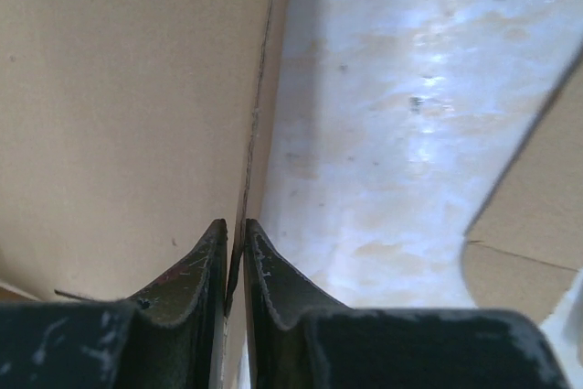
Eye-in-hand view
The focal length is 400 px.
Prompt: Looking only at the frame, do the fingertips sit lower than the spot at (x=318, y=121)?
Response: yep

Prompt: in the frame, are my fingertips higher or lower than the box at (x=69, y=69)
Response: lower

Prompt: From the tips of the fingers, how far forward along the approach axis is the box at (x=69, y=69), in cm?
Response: roughly 6.2 centimetres

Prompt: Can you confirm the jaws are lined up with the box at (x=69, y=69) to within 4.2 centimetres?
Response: nope

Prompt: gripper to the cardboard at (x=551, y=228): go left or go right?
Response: right

